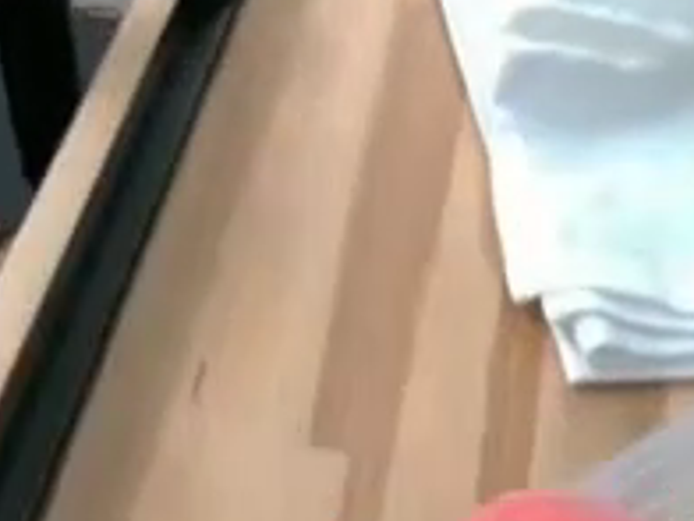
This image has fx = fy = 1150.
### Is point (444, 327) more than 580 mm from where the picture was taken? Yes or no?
No

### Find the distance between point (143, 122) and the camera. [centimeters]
43.4 cm, roughly.

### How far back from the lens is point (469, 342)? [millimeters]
388 mm or so.

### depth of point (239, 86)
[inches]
Close to 18.3 in.

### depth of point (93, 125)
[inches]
Close to 17.1 in.

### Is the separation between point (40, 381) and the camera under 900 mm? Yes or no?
Yes

